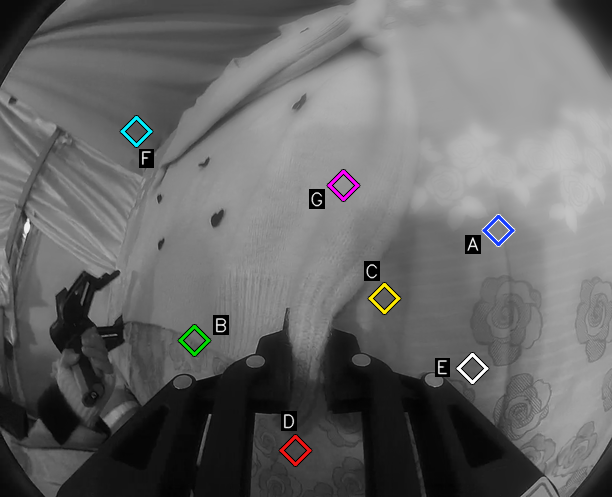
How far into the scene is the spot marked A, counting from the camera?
9 cm

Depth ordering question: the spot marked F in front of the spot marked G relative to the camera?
No

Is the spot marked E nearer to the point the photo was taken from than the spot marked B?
Yes

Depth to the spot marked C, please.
12 cm

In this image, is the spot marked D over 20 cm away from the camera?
No

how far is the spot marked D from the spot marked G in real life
17 cm

